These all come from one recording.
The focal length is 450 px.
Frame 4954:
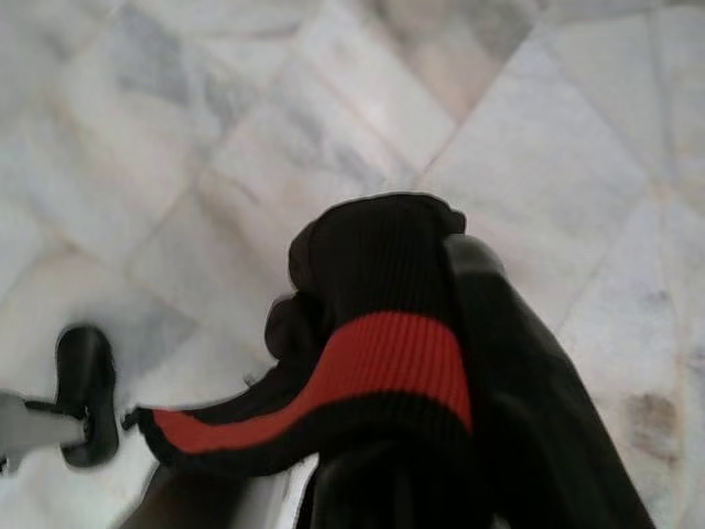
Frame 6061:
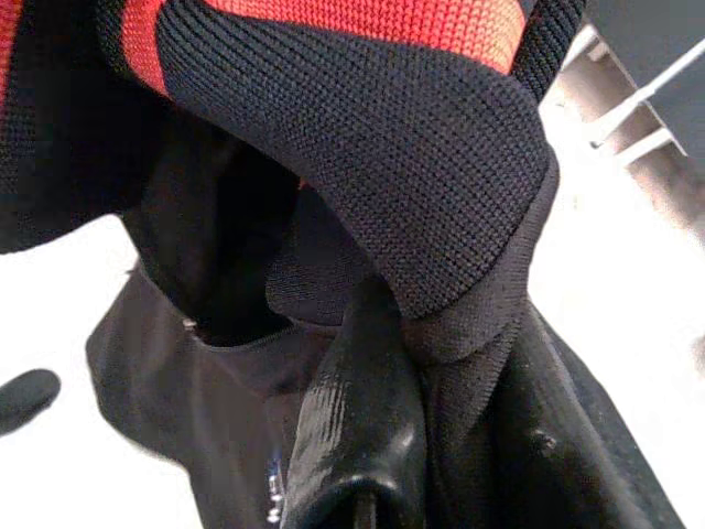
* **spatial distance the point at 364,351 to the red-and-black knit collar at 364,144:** 2.8 centimeters.
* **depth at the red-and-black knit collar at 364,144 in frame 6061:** 5.8 centimeters.
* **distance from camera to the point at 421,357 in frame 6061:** 6.3 centimeters.
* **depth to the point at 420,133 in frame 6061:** 5.7 centimeters.
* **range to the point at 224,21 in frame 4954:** 69.9 centimeters.
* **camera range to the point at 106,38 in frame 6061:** 7.3 centimeters.
